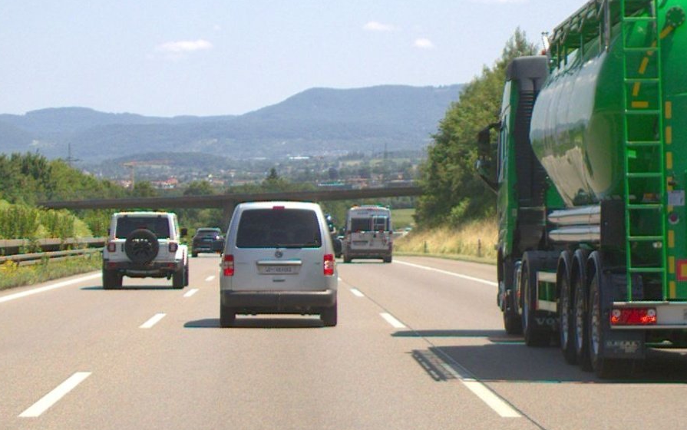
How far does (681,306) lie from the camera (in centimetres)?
2358

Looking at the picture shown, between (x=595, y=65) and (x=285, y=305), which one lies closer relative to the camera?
(x=595, y=65)

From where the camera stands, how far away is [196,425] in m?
19.3

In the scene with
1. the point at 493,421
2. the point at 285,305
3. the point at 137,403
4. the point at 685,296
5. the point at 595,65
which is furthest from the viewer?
the point at 285,305

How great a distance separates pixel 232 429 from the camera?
18898 mm

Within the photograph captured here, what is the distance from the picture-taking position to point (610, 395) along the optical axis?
77.7 feet

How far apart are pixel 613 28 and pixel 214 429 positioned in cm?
1102

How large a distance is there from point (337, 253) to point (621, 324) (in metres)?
11.3

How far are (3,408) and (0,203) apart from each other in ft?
168

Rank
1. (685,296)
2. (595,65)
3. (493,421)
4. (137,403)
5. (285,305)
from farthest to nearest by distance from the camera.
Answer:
(285,305), (595,65), (685,296), (137,403), (493,421)

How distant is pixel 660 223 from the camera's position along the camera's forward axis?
24.0 metres

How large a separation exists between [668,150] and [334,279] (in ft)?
43.9

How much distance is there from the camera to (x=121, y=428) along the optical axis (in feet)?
62.3

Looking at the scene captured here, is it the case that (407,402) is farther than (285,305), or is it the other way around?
(285,305)

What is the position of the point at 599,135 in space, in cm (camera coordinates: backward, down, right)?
(-2726, -81, 264)

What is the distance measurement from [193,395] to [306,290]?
14240 mm

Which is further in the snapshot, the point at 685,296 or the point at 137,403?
the point at 685,296

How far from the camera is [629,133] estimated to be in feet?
81.8

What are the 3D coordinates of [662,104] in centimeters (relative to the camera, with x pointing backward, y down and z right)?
(-2411, -99, 290)

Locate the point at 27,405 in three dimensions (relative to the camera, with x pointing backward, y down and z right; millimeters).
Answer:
(-21052, 1514, -2542)

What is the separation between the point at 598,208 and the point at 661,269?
390 centimetres

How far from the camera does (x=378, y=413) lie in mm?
20506

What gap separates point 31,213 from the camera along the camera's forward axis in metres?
73.2
